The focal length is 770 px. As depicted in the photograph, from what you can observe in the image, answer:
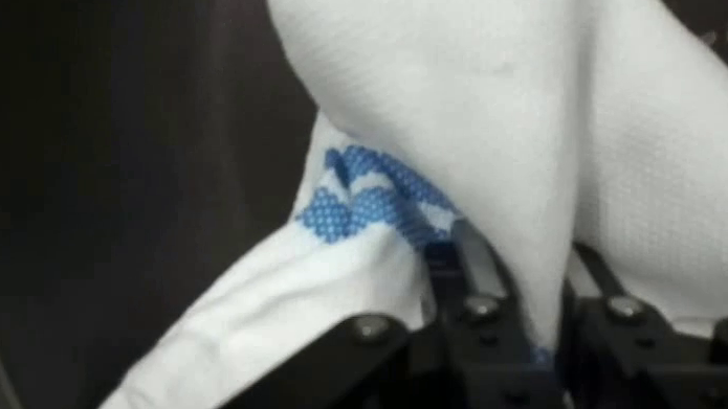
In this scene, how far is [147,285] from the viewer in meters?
0.178

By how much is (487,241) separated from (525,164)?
0.071 feet

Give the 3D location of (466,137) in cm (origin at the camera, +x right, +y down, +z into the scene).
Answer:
(1.9, -1.2, 14.2)

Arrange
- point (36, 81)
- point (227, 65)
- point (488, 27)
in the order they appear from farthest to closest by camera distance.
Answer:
1. point (227, 65)
2. point (36, 81)
3. point (488, 27)

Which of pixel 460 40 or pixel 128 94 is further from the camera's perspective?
pixel 128 94

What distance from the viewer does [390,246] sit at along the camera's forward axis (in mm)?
168

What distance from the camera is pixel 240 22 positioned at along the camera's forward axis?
0.595 ft

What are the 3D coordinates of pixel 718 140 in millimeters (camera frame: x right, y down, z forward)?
(66, -12, 142)

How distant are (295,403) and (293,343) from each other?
0.063 metres

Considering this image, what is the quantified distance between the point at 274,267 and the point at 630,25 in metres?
0.089

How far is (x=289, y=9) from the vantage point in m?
0.140

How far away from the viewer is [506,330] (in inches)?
4.83

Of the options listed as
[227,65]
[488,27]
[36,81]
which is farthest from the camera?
[227,65]

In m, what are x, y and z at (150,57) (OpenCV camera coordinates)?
(-0.049, -0.034, 0.177)

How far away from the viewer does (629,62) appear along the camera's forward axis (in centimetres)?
14.3

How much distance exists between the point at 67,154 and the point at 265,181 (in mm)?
47

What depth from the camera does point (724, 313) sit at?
6.18 inches

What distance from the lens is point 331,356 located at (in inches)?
4.45

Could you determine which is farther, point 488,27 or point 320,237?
point 320,237

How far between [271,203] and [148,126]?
35mm

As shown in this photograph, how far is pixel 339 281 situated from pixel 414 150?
0.036 metres

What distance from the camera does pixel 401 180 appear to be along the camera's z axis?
168 millimetres

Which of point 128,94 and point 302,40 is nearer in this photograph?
point 302,40
